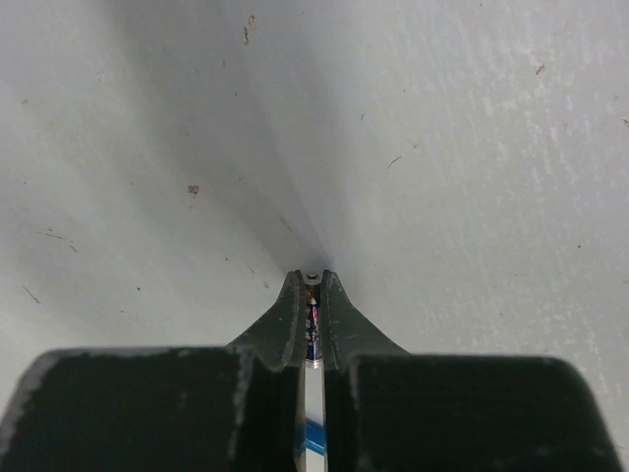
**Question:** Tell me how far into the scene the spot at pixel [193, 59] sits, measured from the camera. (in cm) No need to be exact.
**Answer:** 12 centimetres

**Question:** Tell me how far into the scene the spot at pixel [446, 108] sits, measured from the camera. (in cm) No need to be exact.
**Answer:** 12 centimetres

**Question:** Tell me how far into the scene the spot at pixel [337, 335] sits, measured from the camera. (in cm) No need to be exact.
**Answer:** 9 centimetres

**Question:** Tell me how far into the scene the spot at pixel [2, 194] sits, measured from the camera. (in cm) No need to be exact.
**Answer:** 16 centimetres

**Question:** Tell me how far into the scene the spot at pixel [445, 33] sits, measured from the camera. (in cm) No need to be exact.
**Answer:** 11 centimetres

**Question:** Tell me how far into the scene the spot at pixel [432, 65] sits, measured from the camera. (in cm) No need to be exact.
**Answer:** 11 centimetres

